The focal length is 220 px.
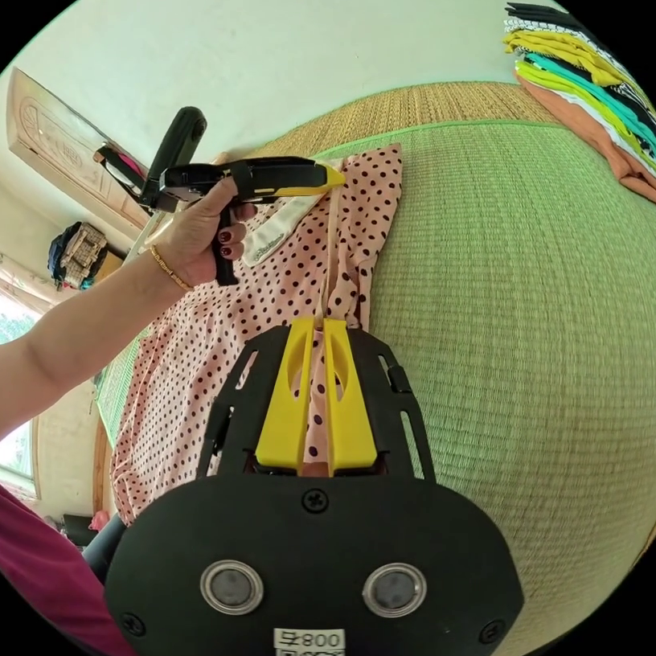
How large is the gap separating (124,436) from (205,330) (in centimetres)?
34.1

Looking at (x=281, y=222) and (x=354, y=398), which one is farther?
(x=281, y=222)

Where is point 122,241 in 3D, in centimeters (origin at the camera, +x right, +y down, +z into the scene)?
(-195.3, -83.6, 149.0)

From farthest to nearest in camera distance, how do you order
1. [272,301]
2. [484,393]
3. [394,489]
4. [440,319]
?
[272,301] > [440,319] > [484,393] > [394,489]

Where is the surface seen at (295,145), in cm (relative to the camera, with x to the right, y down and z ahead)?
(-7.6, -47.0, 46.5)

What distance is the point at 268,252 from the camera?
31.0 cm

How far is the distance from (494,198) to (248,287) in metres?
0.331

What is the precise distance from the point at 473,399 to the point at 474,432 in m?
0.023

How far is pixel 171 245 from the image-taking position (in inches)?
6.47

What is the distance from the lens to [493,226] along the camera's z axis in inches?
6.82

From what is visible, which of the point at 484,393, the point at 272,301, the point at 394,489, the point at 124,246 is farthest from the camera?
the point at 124,246

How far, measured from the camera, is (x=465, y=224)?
0.189 metres

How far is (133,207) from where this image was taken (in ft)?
3.755

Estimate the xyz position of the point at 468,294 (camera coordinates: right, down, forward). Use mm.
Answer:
(117, -27, 167)

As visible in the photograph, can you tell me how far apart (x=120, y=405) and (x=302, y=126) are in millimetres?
951

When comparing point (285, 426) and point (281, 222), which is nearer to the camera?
point (285, 426)

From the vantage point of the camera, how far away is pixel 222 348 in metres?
0.279

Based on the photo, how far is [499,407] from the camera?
0.412ft

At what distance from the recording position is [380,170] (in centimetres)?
24.4

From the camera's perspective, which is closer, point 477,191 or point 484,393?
point 484,393

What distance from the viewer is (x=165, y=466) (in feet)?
0.800

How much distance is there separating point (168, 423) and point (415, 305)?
38.6 cm

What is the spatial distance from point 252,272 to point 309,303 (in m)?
0.125
